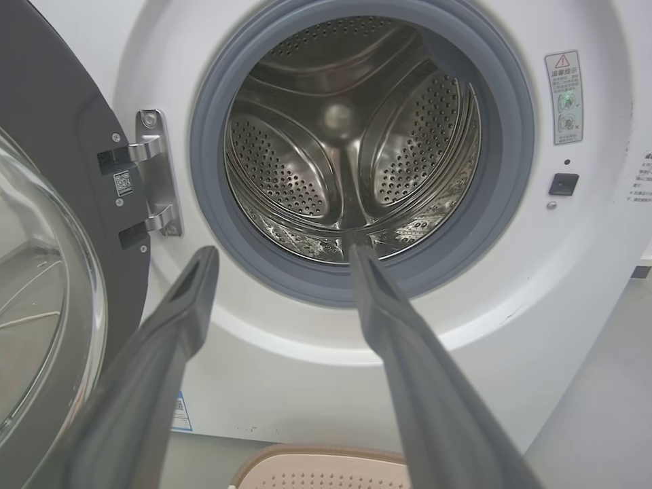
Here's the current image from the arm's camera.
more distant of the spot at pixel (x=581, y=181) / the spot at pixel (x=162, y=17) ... The spot at pixel (x=581, y=181)
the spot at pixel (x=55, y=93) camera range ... 213 mm
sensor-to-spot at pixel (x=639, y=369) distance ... 770 mm
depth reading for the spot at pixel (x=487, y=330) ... 417 mm
